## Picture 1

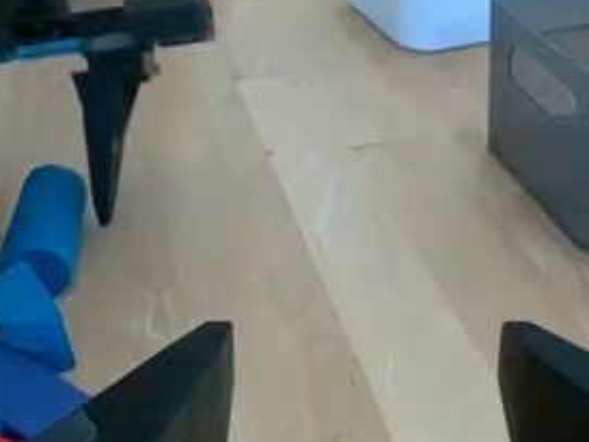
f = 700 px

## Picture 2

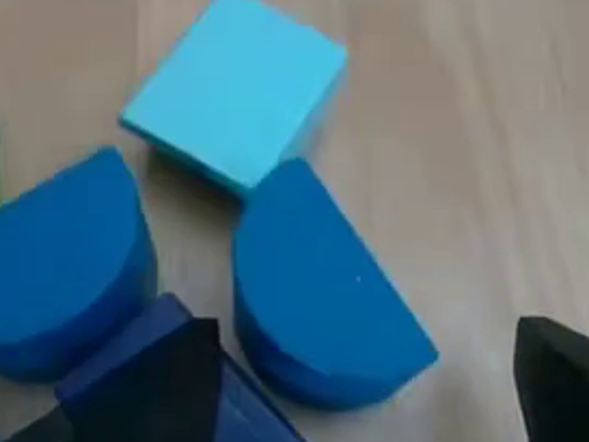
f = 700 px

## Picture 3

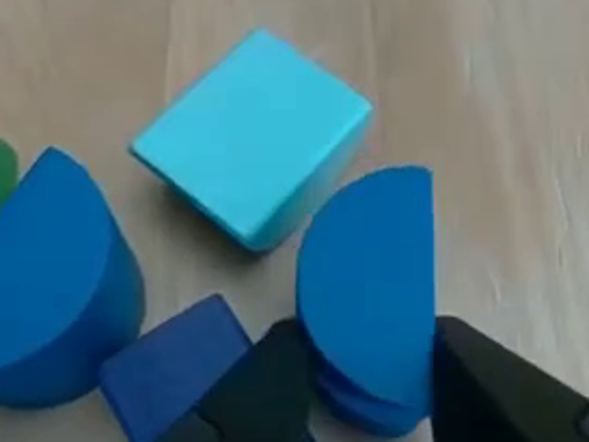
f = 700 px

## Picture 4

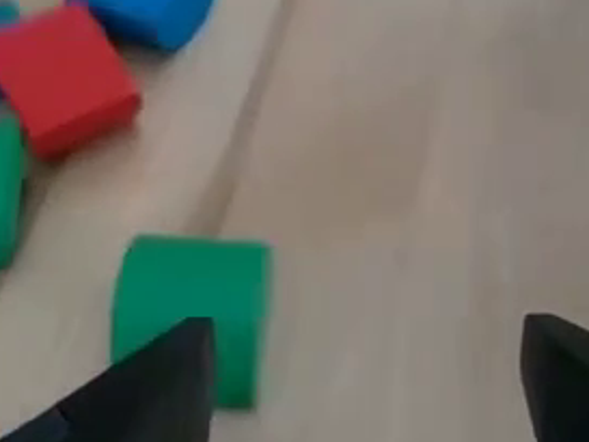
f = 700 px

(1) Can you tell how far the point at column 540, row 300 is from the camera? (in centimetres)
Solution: 16
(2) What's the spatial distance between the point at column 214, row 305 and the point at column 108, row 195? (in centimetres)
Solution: 5
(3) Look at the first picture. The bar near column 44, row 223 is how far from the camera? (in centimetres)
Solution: 30
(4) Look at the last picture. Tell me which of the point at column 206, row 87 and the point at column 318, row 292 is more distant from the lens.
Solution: point at column 206, row 87
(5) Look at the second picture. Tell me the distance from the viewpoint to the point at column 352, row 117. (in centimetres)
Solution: 15
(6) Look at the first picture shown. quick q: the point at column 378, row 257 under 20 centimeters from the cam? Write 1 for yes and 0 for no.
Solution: 0
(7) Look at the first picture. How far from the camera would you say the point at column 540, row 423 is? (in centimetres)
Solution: 9
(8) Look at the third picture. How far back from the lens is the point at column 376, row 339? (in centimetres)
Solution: 10
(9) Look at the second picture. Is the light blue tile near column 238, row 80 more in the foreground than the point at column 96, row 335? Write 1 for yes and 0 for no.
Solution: 0
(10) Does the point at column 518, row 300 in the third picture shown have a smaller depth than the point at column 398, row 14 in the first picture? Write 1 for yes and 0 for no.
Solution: 1
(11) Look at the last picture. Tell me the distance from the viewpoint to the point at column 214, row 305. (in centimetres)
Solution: 15
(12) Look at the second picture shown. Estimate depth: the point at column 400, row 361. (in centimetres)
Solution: 10
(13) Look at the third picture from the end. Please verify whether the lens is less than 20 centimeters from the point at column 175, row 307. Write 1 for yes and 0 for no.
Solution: 1
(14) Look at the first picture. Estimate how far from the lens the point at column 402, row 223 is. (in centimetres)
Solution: 34
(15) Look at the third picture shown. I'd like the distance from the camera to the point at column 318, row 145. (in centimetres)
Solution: 13
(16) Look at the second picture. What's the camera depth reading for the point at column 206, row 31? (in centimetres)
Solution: 14
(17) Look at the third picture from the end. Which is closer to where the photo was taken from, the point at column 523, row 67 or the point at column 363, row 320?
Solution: point at column 363, row 320
